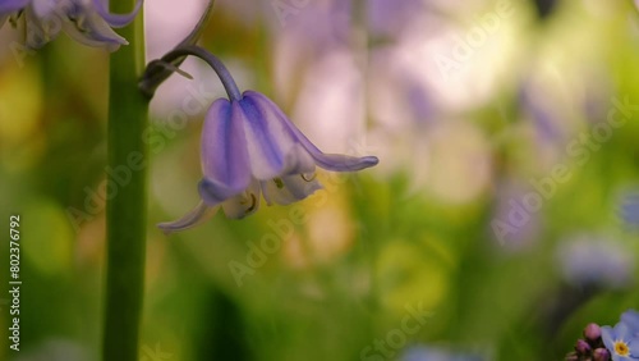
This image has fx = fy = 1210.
Q: depth of the curved flower stem at (201, 55)
No need to be exact.
A: ~124 mm
Q: Depth estimate for the recurved petal at (307, 144), please. No need to be exact.
A: ~127 mm
Q: is the camera less than 70 mm away from the drooping flower bell at (252, 154)
Yes or no?
A: No
Q: Work out how far point (49, 305) is from the camera's viewpoint. No need to be exact.
A: ~154 mm
Q: 380 mm: is point (191, 158) farther than that from the camera? Yes or no?
A: No
Q: What is the true 3D distance from the drooping flower bell at (252, 154) to the curved flower stem at (201, 55)? No need to be exact.
A: ~12 mm
Q: How far off is point (262, 131) from whoever took this picture? No need to be exact.
A: ~124 mm
